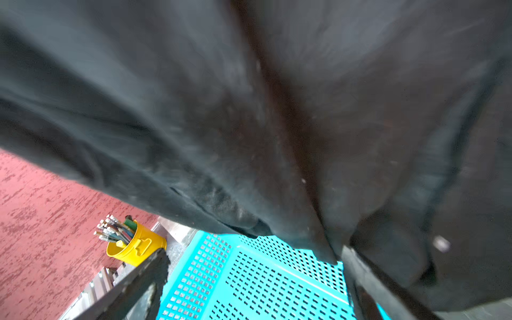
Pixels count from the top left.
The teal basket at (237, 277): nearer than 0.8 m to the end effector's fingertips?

Yes

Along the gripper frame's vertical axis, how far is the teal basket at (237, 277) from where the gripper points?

Down: 0.319 m

